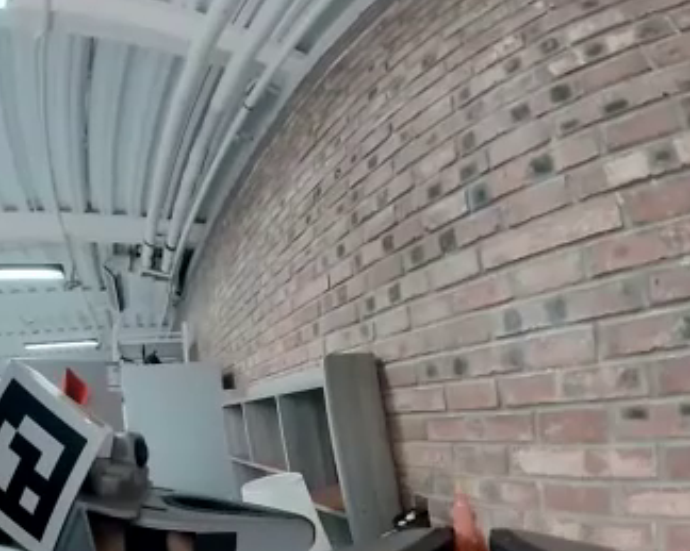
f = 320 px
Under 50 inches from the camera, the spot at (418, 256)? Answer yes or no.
yes
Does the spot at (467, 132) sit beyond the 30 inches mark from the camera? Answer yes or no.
no
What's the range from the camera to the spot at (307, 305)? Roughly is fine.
40 inches
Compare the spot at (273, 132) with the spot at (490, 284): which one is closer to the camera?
the spot at (490, 284)
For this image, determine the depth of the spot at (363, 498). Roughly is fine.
22 inches
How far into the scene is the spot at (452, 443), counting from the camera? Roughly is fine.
20 inches
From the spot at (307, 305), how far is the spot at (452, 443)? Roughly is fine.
25 inches
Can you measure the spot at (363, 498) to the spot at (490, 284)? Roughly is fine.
19 inches
